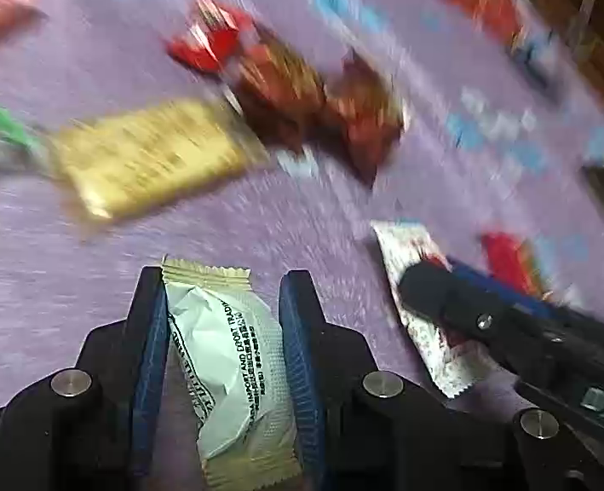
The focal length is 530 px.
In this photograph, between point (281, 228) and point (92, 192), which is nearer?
point (92, 192)

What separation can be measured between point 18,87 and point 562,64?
553mm

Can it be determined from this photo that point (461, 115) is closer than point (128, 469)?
No

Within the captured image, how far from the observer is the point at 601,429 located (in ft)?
0.367

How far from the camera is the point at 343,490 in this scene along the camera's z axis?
76mm

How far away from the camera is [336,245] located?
0.700 ft

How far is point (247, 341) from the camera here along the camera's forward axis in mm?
114

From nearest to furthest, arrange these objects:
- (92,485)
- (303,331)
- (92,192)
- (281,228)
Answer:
(92,485), (303,331), (92,192), (281,228)

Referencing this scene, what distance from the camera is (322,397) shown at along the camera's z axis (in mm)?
85

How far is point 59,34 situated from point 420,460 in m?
0.207

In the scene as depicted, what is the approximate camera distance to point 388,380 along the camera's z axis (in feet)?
0.283

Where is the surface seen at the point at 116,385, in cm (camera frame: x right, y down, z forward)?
(-3.1, 2.5, 8.3)

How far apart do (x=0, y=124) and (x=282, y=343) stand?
0.117m

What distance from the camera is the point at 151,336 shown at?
99 mm

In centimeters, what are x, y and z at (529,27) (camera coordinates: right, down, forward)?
(26.4, -23.0, 51.4)

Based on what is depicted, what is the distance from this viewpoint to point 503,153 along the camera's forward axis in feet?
1.101

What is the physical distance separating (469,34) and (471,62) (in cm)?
5.2

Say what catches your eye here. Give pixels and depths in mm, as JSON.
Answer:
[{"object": "purple flowered tablecloth", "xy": [101, 270], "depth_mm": 155}]
